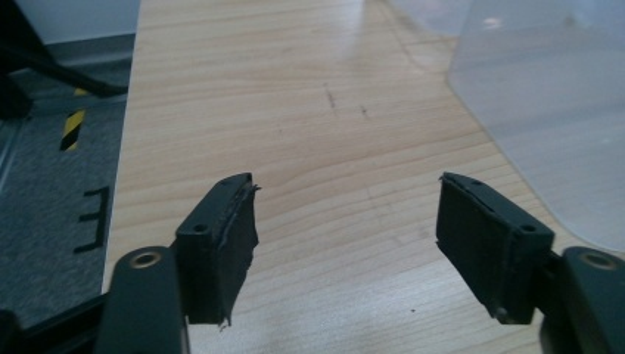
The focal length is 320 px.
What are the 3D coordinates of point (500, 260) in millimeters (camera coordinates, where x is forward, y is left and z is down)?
(74, -44, 19)

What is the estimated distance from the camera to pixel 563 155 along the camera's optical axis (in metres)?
0.171

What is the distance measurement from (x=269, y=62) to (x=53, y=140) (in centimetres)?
103.0

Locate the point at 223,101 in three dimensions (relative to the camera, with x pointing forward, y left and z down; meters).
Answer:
(0.240, 0.067, -0.057)

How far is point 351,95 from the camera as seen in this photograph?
245mm

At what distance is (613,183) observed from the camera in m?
0.153

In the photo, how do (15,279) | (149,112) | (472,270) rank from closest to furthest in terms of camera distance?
(472,270) → (149,112) → (15,279)

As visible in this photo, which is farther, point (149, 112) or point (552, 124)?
point (149, 112)

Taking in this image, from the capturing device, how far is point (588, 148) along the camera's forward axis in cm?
15.7

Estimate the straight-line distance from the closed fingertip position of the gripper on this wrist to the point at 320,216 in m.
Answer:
0.068

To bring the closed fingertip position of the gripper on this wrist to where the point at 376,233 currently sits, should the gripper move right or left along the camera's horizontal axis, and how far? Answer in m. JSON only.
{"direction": "right", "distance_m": 0.025}

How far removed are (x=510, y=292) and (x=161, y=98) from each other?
0.815 ft

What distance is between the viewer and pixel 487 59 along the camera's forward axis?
0.209 metres

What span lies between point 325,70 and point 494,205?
21.1 cm

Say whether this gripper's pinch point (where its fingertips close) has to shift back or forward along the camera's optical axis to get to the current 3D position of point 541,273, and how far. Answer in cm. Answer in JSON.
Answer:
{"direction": "back", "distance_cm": 4.4}

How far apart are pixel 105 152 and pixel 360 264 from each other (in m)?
1.010

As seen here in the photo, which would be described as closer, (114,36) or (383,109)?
(383,109)

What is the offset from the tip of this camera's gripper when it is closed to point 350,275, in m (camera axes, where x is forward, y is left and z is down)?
(0.045, -0.009, 0.041)

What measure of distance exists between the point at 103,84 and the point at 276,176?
3.716 feet

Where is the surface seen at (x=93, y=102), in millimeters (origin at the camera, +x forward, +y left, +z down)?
(1071, 739, -252)

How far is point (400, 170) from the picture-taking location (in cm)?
20.0

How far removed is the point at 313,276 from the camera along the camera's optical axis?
0.158 metres

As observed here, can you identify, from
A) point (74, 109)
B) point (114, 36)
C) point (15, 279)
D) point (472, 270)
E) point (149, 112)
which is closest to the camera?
point (472, 270)

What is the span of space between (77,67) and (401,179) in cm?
138.7

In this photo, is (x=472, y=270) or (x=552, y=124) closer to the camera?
(x=472, y=270)

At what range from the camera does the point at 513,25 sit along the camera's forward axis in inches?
7.20

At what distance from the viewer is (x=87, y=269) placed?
738mm
